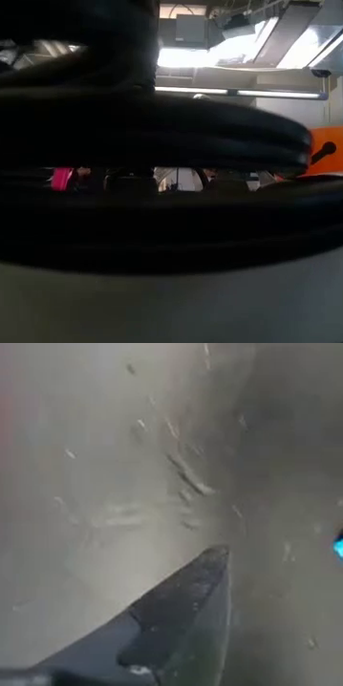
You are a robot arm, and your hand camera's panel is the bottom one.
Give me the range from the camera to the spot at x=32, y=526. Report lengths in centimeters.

Looks like 19.2 centimeters.

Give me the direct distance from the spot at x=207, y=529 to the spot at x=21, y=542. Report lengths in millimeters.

~66 millimeters

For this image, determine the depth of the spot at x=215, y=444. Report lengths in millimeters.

Close to 177 millimeters.

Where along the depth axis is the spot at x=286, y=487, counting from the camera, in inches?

Depth: 7.0 inches.

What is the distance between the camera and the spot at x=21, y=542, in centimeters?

Depth: 19.5 centimeters.

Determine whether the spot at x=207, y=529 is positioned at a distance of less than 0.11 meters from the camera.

No.

